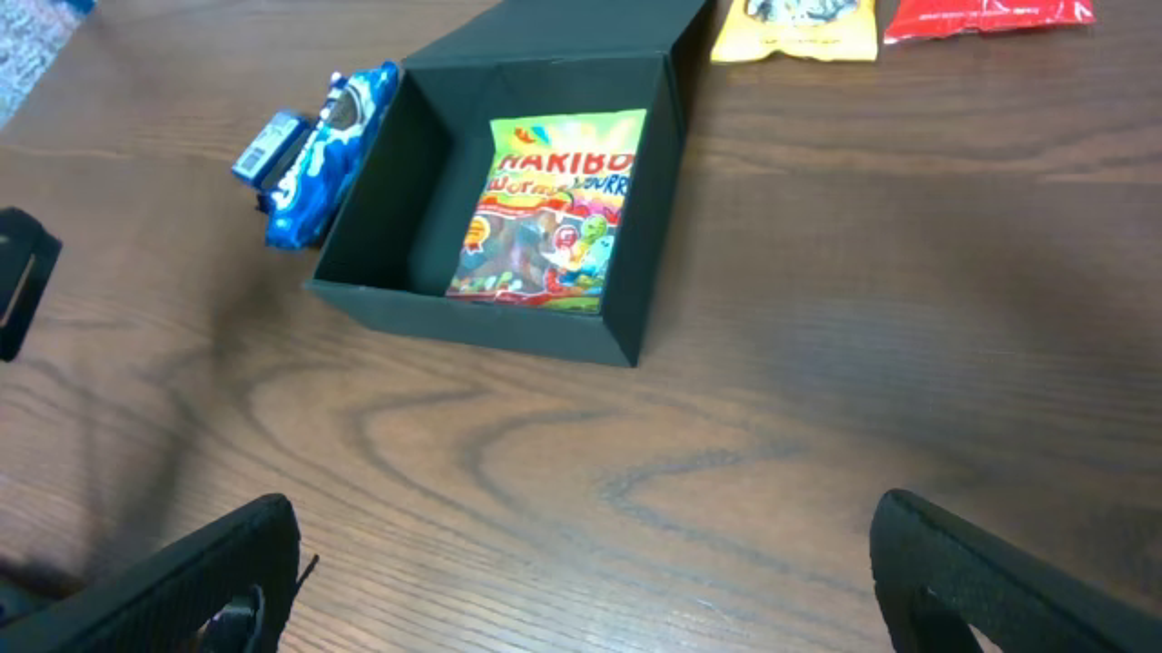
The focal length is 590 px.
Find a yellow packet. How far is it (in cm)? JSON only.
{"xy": [821, 29], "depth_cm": 40.9}
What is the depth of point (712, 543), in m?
0.315
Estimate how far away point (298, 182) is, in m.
0.473
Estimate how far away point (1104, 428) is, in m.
0.284
